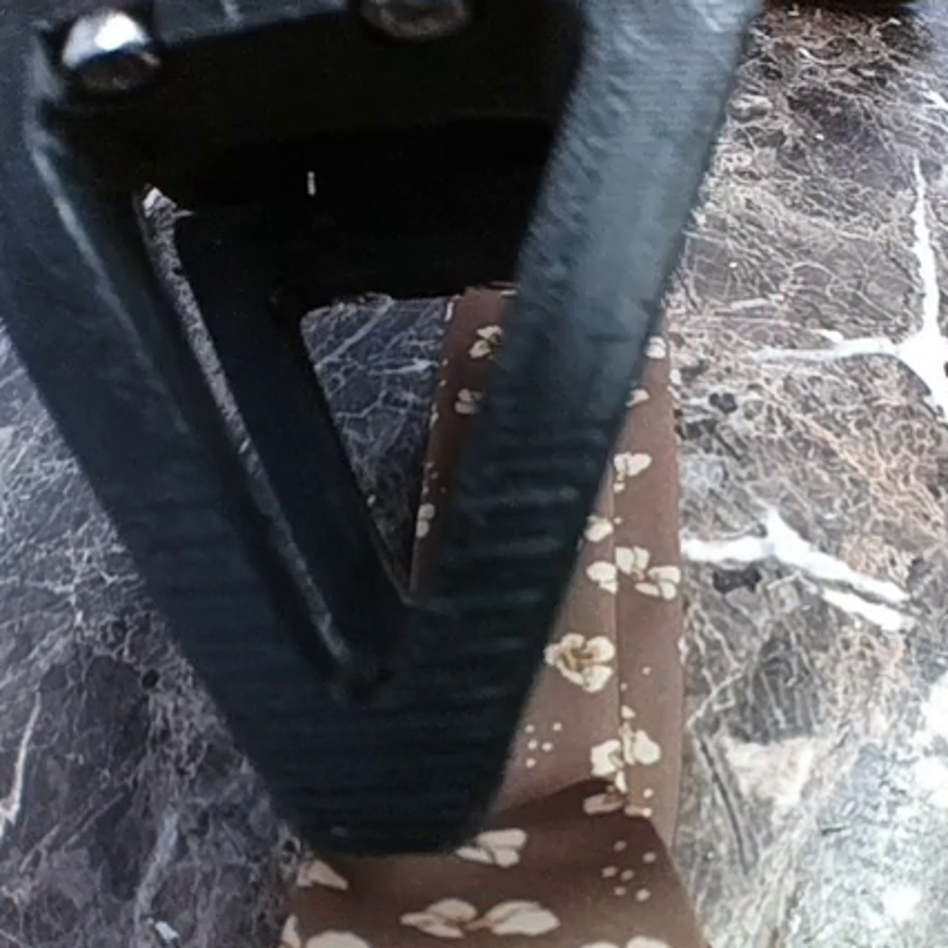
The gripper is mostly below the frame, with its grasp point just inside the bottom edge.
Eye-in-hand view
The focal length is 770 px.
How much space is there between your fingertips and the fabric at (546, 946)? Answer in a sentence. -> Distance from the claw tips to the fabric at (546, 946) is estimated at 34 mm.
